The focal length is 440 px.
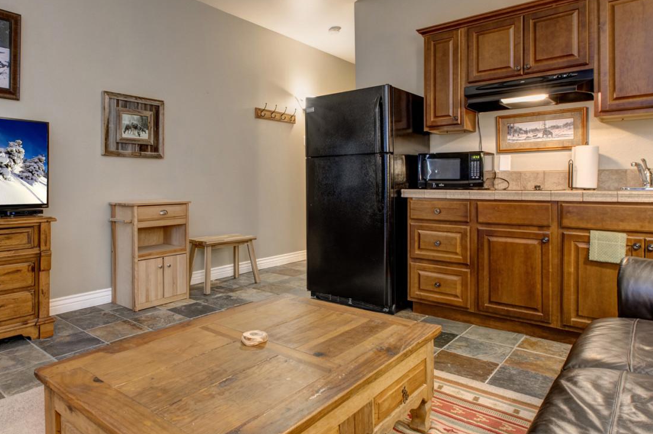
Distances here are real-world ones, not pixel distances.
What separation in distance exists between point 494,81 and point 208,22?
9.42 ft

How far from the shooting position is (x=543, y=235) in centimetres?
296

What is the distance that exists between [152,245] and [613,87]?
3763 millimetres

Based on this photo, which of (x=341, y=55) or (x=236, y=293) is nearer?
(x=236, y=293)

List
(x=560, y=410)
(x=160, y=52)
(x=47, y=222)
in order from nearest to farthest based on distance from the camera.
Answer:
1. (x=560, y=410)
2. (x=47, y=222)
3. (x=160, y=52)

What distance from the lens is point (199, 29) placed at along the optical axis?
13.9ft

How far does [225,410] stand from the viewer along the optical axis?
112 centimetres

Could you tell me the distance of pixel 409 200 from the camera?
11.2ft

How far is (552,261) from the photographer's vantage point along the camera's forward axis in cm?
294

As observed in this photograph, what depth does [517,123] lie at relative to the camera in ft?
11.7

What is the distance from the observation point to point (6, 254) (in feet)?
8.30

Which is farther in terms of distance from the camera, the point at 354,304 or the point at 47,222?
the point at 354,304

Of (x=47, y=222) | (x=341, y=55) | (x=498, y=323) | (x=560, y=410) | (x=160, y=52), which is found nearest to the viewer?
(x=560, y=410)

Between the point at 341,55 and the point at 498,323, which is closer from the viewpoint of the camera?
the point at 498,323

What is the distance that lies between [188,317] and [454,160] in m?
2.36

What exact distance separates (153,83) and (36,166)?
1436 millimetres

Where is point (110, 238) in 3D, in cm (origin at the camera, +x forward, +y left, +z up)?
(363, 188, -19)

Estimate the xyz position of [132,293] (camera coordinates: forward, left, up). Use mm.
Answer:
(3427, 1576, -608)

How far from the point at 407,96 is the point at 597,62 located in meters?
1.25

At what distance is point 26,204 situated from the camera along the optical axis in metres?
2.80

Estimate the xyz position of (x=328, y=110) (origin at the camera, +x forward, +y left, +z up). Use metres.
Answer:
(3.64, 0.00, 0.91)

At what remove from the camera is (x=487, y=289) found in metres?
3.17

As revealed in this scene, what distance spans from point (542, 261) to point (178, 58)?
3533 mm
